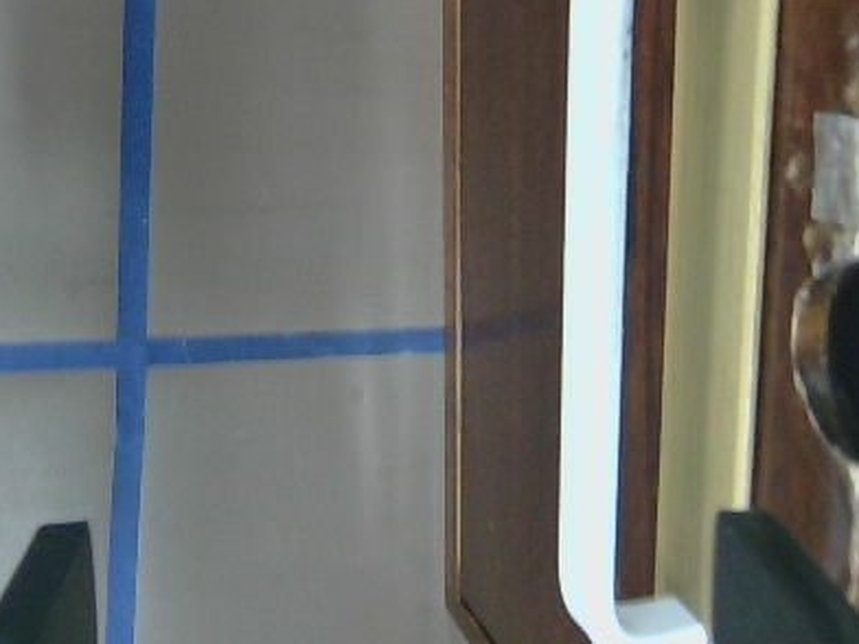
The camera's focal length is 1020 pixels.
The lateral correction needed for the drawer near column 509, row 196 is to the right.
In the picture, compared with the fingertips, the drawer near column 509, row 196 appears higher.
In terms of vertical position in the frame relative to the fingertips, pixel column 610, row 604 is further down.
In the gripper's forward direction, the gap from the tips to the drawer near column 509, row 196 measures 6.4 inches.
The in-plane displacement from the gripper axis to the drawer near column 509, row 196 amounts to 1.8 inches right and 1.3 inches up.
